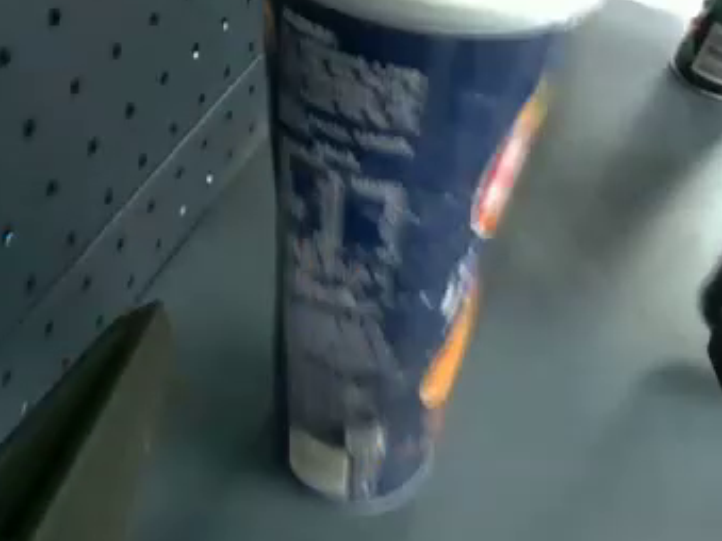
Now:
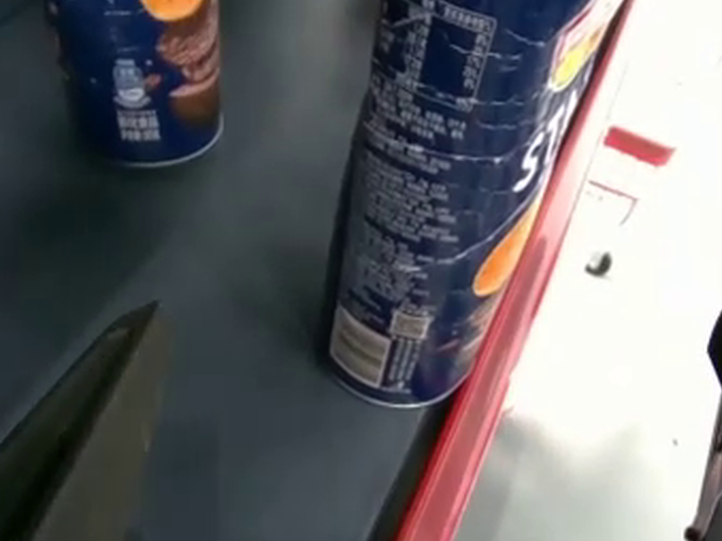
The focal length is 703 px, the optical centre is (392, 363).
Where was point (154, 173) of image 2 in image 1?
hidden
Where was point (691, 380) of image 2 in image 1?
out of view
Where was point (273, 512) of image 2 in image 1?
out of view
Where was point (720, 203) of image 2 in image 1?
out of view
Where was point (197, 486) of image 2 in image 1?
out of view
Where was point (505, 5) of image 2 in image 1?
moved
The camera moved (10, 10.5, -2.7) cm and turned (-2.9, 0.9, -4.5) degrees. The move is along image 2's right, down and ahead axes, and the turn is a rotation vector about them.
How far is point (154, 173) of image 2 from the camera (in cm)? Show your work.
Match in image 1: hidden, so can't triangulate
Estimated depth ≈ 31.2 cm
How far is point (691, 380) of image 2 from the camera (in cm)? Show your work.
Match in image 1: out of view, so can't triangulate
Estimated depth ≈ 150.2 cm
